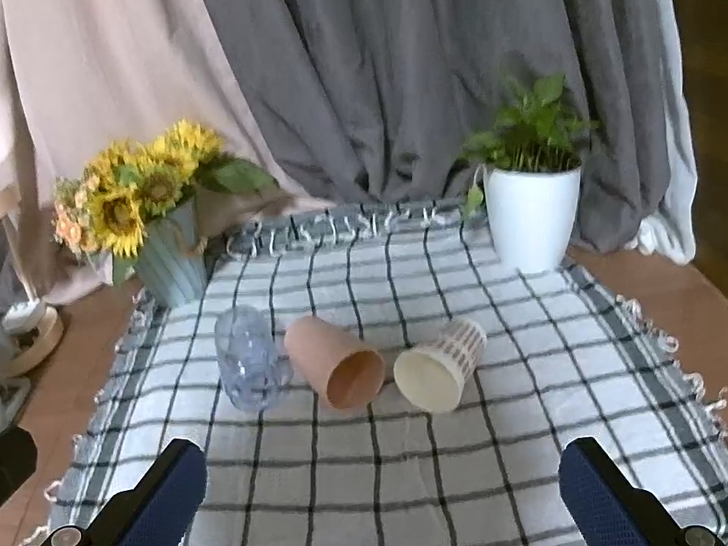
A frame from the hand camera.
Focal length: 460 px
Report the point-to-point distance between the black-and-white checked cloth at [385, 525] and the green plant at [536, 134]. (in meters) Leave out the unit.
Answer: 0.472
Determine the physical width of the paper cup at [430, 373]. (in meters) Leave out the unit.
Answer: 0.060
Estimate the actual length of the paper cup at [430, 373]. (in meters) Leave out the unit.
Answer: 0.102
